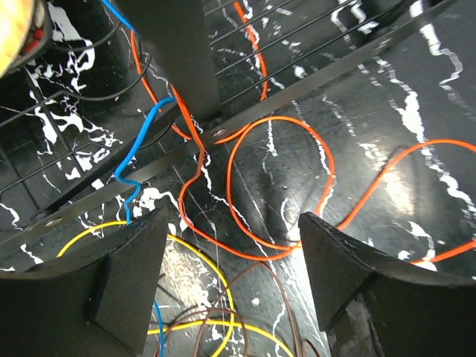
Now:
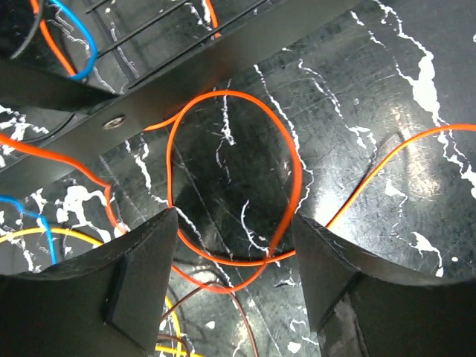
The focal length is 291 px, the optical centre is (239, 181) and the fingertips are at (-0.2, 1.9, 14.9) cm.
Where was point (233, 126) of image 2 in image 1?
[275, 142]
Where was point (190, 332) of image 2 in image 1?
[239, 308]
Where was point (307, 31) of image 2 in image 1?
[331, 78]
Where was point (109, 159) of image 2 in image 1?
[179, 166]
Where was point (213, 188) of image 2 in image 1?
[260, 189]
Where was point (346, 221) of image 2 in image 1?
[361, 214]
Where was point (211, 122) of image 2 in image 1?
[259, 139]
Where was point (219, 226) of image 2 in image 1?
[265, 218]
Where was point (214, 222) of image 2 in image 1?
[261, 215]
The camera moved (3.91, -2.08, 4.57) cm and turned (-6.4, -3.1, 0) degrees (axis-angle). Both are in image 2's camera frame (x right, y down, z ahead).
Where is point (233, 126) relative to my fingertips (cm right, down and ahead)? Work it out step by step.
Same point in image 1: (275, 142)
Lens distortion: small
Without the rotation = (275, 142) rotated by (6.4, 3.1, 0) degrees = (292, 108)
Disparity in x = 292 - 233 = 59 px
Pixels from centre = 292 - 239 = 53 px
Depth = (focal length * move right - pixels from centre * move ahead) / disparity = (291 * 3.91 - 53 * 4.57) / 59 = (1137.81 - 242.21) / 59 = 895.6 / 59 = 15.2 cm
Right of the camera = (x - centre x) * depth / focal length = (233 - 239) * 15.2 / 291 = -0.3 cm
Down from the camera = (y - centre y) * depth / focal length = (126 - 181) * 15.2 / 291 = -2.9 cm
From the fingertips = (right, down, depth) - fingertips = (-0.3, -2.9, 15.2) - (-0.2, 1.9, 14.9) = (-0.1, -4.8, 0.3) cm
Between the fingers? no
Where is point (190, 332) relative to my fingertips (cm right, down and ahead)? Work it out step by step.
Same point in image 1: (239, 308)
Lens distortion: small
Without the rotation = (239, 308) rotated by (6.4, 3.1, 0) degrees = (254, 271)
Disparity in x = 254 - 190 = 64 px
Pixels from centre = 254 - 239 = 15 px
Depth = (focal length * move right - pixels from centre * move ahead) / disparity = (291 * 3.91 - 15 * 4.57) / 64 = (1137.81 - 68.55) / 64 = 1069.26 / 64 = 16.7 cm
Right of the camera = (x - centre x) * depth / focal length = (190 - 239) * 16.7 / 291 = -2.8 cm
Down from the camera = (y - centre y) * depth / focal length = (332 - 181) * 16.7 / 291 = 8.7 cm
From the fingertips = (right, down, depth) - fingertips = (-2.8, 8.7, 16.7) - (-0.2, 1.9, 14.9) = (-2.6, 6.8, 1.8) cm
Between the fingers? no
